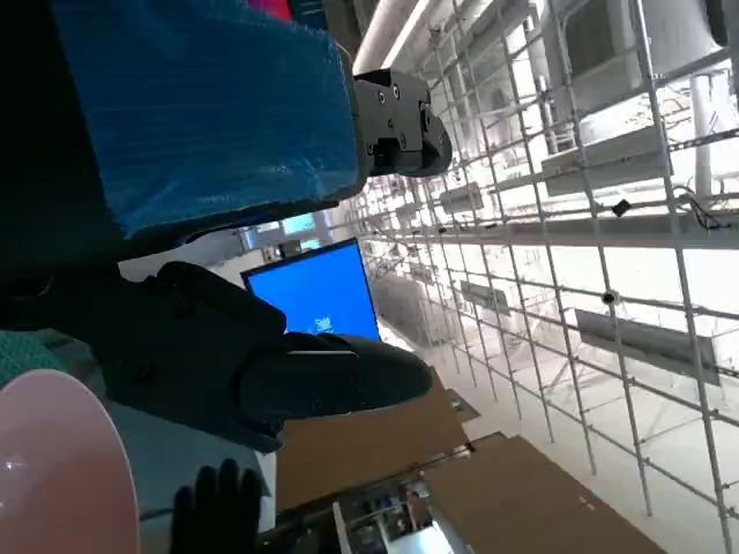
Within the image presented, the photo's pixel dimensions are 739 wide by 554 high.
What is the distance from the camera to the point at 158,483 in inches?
40.80

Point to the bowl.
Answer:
(58,463)

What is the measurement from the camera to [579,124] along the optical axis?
119.08 inches

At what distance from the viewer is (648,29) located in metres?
2.448

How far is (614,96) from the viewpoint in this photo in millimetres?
2732

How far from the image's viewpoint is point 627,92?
263.1 cm
